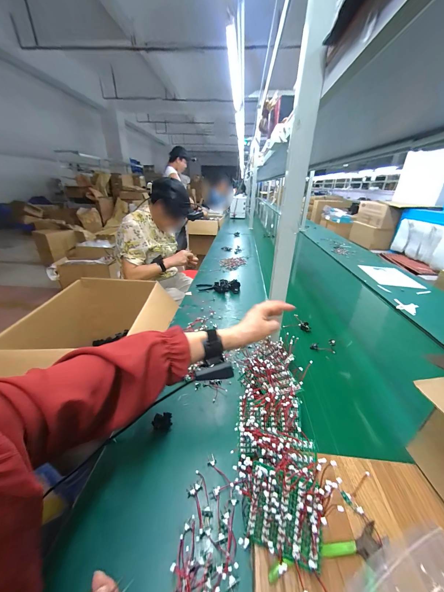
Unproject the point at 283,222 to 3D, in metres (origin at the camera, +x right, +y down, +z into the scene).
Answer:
(0.136, -0.162, 0.499)

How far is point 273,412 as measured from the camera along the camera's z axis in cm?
37.9

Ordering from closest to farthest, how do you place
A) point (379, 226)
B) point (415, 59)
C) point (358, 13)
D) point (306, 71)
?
point (358, 13) < point (306, 71) < point (415, 59) < point (379, 226)

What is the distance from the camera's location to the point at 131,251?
1.10m

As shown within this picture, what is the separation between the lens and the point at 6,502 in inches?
6.48

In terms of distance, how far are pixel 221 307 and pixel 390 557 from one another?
68.6 cm

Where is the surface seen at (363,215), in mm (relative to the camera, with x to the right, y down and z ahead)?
(1492, -846, 2362)

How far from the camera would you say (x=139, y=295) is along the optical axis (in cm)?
109.6

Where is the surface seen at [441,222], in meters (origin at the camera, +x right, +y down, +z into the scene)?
(1.554, -0.520, 1.576)

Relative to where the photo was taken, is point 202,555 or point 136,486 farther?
point 136,486

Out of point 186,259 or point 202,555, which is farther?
point 186,259

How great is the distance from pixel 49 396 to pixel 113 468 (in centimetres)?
22.5

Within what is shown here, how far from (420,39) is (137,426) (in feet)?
4.96

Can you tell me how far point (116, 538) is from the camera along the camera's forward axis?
290 mm

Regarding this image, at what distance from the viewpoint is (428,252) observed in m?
1.63

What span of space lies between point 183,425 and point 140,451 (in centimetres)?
8.4

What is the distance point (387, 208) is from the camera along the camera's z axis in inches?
79.41

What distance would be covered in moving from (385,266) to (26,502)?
175.0cm

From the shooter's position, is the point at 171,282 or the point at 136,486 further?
the point at 171,282

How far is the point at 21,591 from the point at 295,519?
0.859 feet

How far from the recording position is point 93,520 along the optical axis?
0.30 meters

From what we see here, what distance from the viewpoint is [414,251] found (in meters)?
1.86

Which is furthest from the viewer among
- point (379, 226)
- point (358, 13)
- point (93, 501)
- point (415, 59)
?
point (379, 226)
